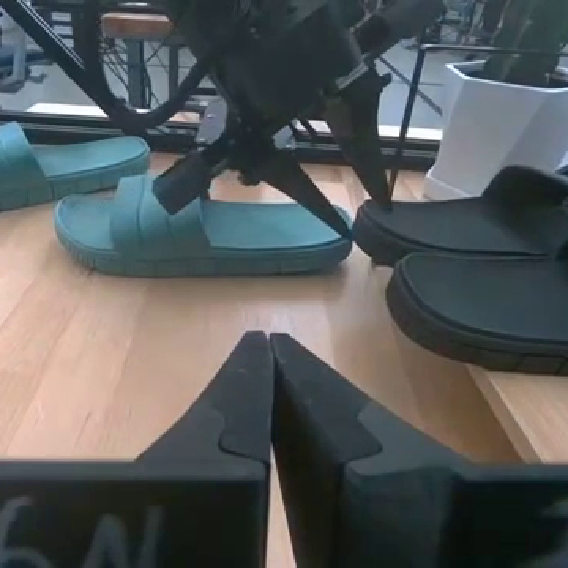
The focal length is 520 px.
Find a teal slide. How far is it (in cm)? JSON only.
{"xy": [3, 174], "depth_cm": 48.7}
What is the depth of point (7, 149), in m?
0.492
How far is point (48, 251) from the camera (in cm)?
44.8
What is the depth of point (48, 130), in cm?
65.2
